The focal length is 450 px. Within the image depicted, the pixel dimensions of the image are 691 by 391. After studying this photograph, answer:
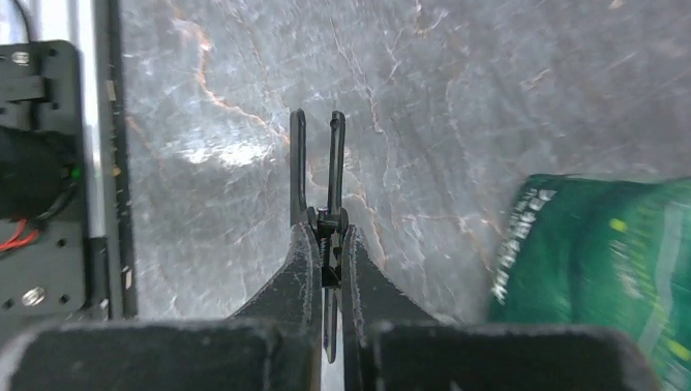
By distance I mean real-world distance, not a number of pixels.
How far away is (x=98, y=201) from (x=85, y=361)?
0.337 m

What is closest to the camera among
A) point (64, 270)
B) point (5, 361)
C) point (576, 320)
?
point (5, 361)

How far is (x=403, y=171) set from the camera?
32.7 cm

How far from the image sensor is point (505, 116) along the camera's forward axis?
12.92 inches

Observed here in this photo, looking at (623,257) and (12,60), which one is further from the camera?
(12,60)

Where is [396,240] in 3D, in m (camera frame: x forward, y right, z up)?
(0.325, 0.037, -0.032)

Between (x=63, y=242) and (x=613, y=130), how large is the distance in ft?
1.348

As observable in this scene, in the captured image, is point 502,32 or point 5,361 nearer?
point 5,361

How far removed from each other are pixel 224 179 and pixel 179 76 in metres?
0.086

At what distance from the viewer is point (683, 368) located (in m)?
0.182

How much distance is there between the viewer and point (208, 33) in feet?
1.092

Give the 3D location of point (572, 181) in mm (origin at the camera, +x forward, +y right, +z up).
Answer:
(275, 140, 9)

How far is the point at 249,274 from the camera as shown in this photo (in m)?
0.325

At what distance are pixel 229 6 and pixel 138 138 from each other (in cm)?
12.1

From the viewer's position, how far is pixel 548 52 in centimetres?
33.0

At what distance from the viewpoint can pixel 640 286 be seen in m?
0.199

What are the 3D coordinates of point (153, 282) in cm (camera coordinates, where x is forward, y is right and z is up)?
(32.6, -14.1, -6.4)

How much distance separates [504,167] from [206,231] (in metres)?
0.223

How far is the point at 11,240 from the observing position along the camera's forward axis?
1.021 feet

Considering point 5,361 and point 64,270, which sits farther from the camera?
point 64,270

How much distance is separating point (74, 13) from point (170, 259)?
201 mm

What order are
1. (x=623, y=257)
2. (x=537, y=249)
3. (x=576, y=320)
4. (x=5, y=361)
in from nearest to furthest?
(x=5, y=361), (x=623, y=257), (x=576, y=320), (x=537, y=249)

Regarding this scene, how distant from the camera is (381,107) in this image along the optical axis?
1.080 ft
